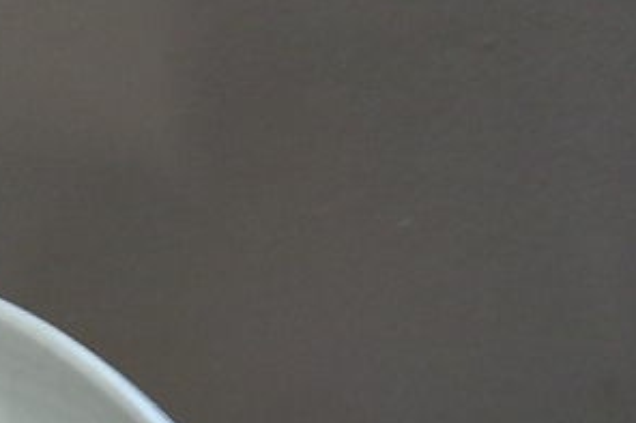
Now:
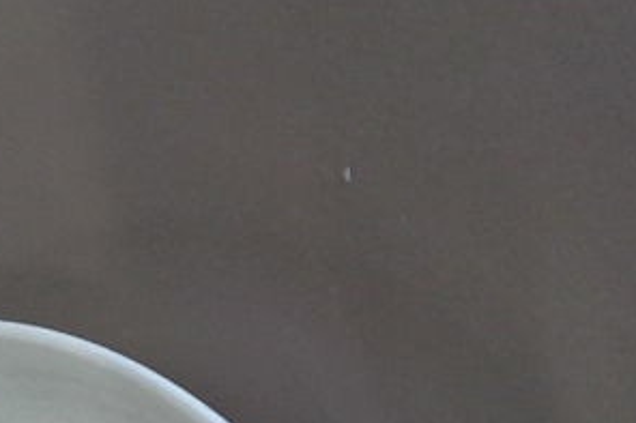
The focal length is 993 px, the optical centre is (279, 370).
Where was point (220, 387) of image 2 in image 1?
out of view
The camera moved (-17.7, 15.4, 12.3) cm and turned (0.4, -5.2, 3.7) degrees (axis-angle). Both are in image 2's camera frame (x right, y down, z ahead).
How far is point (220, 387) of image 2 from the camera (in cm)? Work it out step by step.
Match in image 1: out of view, so can't triangulate
Depth ≈ 20.4 cm
